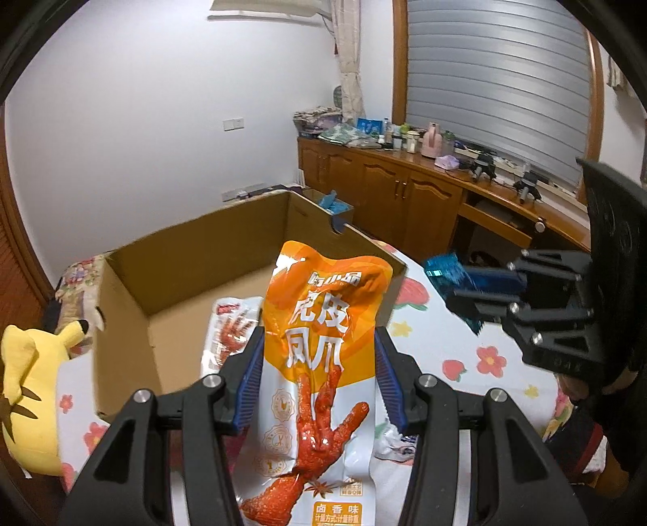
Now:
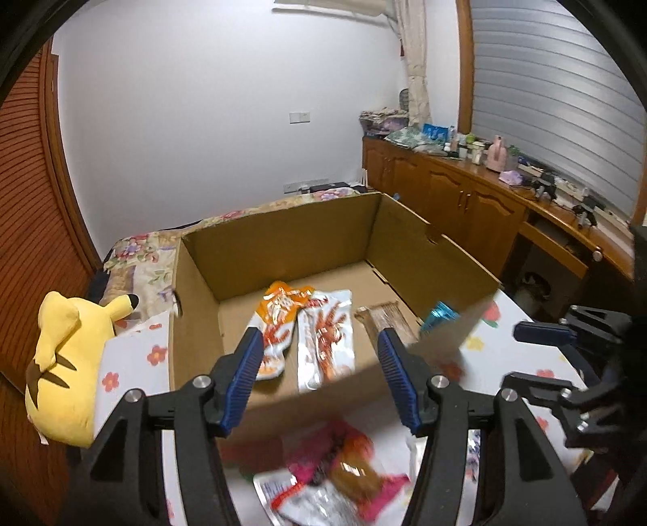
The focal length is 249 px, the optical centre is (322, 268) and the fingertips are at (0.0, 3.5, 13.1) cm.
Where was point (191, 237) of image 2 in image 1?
[114, 256]
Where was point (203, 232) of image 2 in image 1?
[124, 250]
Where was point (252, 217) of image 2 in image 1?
[166, 230]
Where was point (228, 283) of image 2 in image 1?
[156, 296]
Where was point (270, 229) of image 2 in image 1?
[186, 240]
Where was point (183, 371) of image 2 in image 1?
[111, 384]
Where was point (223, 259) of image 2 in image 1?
[147, 274]
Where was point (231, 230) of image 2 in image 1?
[149, 245]
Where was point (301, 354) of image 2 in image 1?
[205, 359]
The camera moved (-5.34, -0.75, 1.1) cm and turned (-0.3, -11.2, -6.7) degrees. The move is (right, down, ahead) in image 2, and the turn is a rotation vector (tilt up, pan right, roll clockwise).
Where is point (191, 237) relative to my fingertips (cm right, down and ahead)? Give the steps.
In image 1: (114, 256)
Lens distortion: too large to triangulate
Estimated depth ≈ 28.7 cm
Right of the camera ≈ -16.8 cm
Down from the camera ≈ -3.9 cm
Offset = (right, down, depth) - fingertips = (-16.8, -3.9, 28.7) - (0.0, 3.5, 13.1) = (-16.8, -7.4, 15.6) cm
Between the fingers? no
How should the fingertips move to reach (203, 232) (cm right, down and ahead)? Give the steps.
In image 1: (124, 250)
Lens distortion: too large to triangulate
Estimated depth ≈ 29.2 cm
Right of the camera ≈ -15.2 cm
Down from the camera ≈ -4.6 cm
Offset = (right, down, depth) - fingertips = (-15.2, -4.6, 29.2) - (0.0, 3.5, 13.1) = (-15.2, -8.1, 16.1) cm
Between the fingers? no
